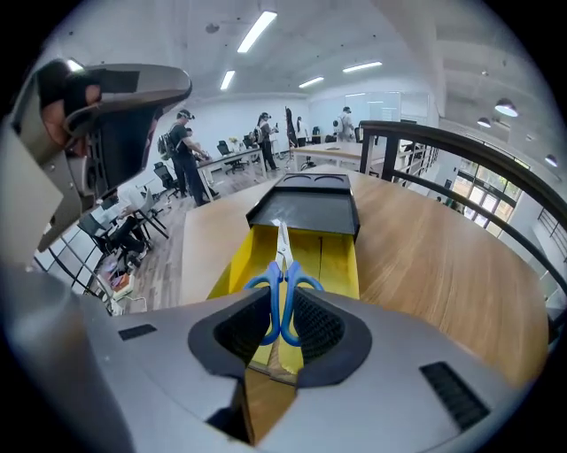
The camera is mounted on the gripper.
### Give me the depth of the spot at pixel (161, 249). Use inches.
56.6 inches

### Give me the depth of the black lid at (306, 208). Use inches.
10.7 inches

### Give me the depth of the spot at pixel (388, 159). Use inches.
21.0 inches

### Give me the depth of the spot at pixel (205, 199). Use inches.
93.1 inches

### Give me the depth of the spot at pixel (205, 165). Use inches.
70.3 inches

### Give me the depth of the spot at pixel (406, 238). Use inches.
9.6 inches

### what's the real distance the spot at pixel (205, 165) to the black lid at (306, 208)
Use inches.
85.0 inches

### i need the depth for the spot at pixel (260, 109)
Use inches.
165.5 inches

